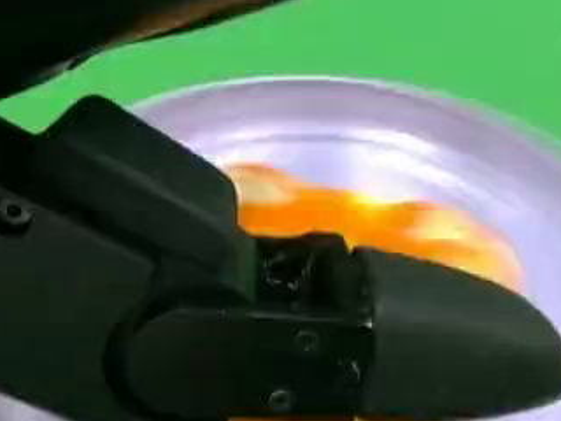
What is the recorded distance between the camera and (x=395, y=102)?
0.261m

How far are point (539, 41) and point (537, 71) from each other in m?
0.039

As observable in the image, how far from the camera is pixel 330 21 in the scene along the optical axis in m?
0.379

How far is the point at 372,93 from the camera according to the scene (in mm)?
263

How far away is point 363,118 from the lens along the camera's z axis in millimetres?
264

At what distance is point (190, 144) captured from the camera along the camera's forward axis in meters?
0.252

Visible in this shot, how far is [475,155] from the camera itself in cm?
25.1

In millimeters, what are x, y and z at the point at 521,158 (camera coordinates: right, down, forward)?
(88, -19, 243)

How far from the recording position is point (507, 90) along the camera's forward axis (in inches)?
12.90

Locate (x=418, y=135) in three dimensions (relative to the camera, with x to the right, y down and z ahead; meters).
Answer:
(0.053, -0.029, 0.259)

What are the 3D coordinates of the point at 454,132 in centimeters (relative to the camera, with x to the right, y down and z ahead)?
(6.6, -2.9, 25.4)

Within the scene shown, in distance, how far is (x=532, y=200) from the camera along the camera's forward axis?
0.239m

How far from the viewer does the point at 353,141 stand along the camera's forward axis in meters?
0.263

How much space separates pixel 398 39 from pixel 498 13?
0.257ft

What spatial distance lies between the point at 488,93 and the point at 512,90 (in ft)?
0.048
